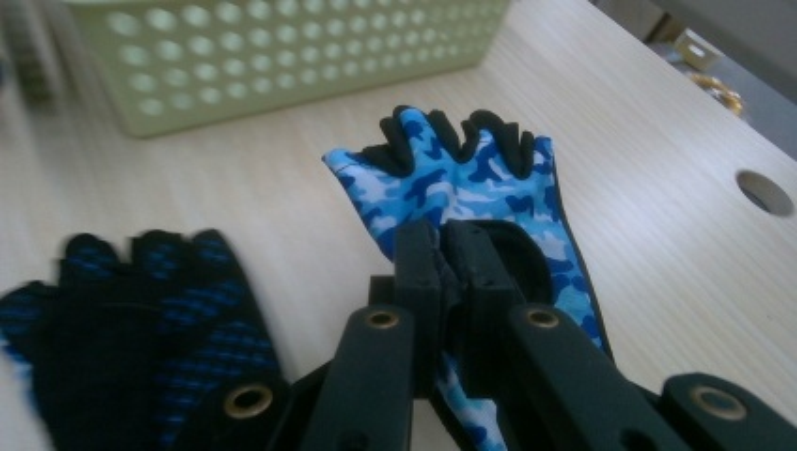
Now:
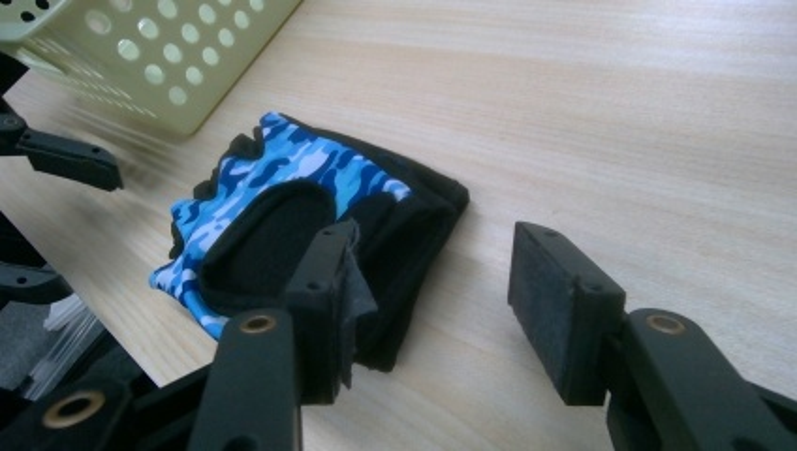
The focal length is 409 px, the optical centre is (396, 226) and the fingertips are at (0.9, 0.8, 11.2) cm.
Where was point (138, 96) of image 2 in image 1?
[112, 89]
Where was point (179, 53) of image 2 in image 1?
[181, 79]
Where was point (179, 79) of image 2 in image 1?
[164, 97]
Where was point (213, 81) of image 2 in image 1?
[196, 113]
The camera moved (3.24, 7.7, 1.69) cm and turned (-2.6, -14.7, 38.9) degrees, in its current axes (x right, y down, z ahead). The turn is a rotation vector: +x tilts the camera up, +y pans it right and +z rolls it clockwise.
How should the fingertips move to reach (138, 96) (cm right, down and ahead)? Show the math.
Same point in image 1: (112, 89)
Lens distortion: small
With the camera's turn undone = (112, 89) rotated by (2.6, 14.7, -38.9) degrees = (216, 241)
Shift in y = 241 − 96 = 145 px
Pixels from centre = 241 − 226 = 15 px
Depth = (focal length × move down − pixels from centre × move ahead) ÷ shift = (409 × 7.7 − 15 × 1.69) ÷ 145 = (3149.3 − 25.35) ÷ 145 = 3123.95 ÷ 145 = 21.5 cm
Right of the camera ≈ -13.7 cm
Down from the camera ≈ -6.9 cm
From the fingertips = (right, down, depth) − fingertips = (-13.7, -6.9, 21.5) − (0.9, 0.8, 11.2) = (-14.6, -7.7, 10.3) cm
Would closing now pinch that exact spot? no
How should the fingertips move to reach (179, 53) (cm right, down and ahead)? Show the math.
Same point in image 1: (181, 79)
Lens distortion: small
With the camera's turn undone = (181, 79) rotated by (2.6, 14.7, -38.9) degrees = (250, 196)
Shift in y = 196 − 53 = 143 px
Pixels from centre = 196 − 226 = -30 px
Depth = (focal length × move down − pixels from centre × move ahead) ÷ shift = (409 × 7.7 − (-30) × 1.69) ÷ 143 = (3149.3 − (-50.7)) ÷ 143 = 3200 ÷ 143 = 22.4 cm
Right of the camera ≈ -12.0 cm
Down from the camera ≈ -9.6 cm
From the fingertips = (right, down, depth) − fingertips = (-12.0, -9.6, 22.4) − (0.9, 0.8, 11.2) = (-12.9, -10.4, 11.2) cm
Would closing now pinch that exact spot? no
